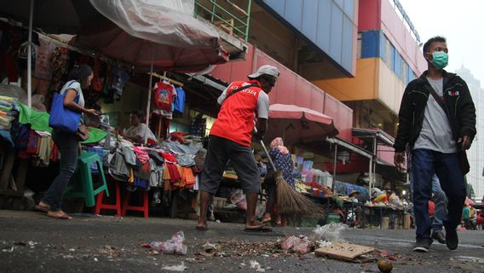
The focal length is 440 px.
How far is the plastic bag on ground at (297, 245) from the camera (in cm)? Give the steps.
Opposite edges: (280, 241), (314, 247)
Real size: about 24.8 cm
Size in pixels = sqrt((314 - 280)^2 + (247 - 241)^2) = 35 px
Distance = focal length * real size / size in pixels = 440 * 24.8 / 35 = 311.8 cm
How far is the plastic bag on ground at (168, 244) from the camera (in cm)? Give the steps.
Opposite edges: (150, 247), (184, 234)
Real size: about 22.2 cm
Size in pixels = sqrt((184 - 150)^2 + (247 - 234)^2) = 36 px
Distance = focal length * real size / size in pixels = 440 * 22.2 / 36 = 271.3 cm
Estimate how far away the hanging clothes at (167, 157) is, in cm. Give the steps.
Opposite edges: (160, 154), (176, 159)
Real size: about 27.3 cm
Size in pixels = sqrt((176 - 160)^2 + (159 - 154)^2) = 17 px
Distance = focal length * real size / size in pixels = 440 * 27.3 / 17 = 706.6 cm
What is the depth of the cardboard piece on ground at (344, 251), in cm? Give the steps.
Opposite edges: (314, 251), (374, 248)
Real size: about 39.8 cm
Size in pixels = sqrt((374 - 314)^2 + (251 - 248)^2) = 60 px
Distance = focal length * real size / size in pixels = 440 * 39.8 / 60 = 291.9 cm
